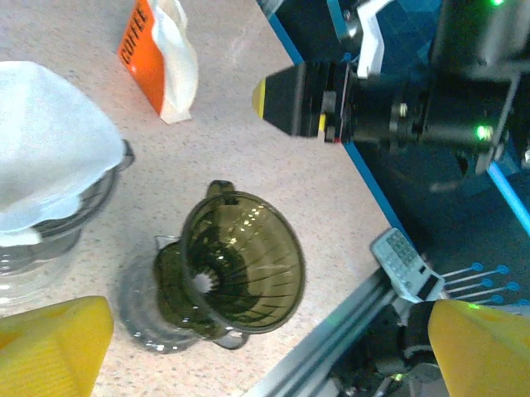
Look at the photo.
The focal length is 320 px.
Query: How far from the camera would you say the dripper at (x=240, y=264) is, in cm?
Result: 28.8 cm
Query: What movement along the gripper's own three axes takes its tips to the filter at (x=45, y=149), in cm?
Result: 14.6 cm left, 0.7 cm up, 12.9 cm forward
Query: Estimate how far the dripper at (x=240, y=264) sits to the left or right of the gripper tips. Report lengths in cm.
Result: 2.6 cm left
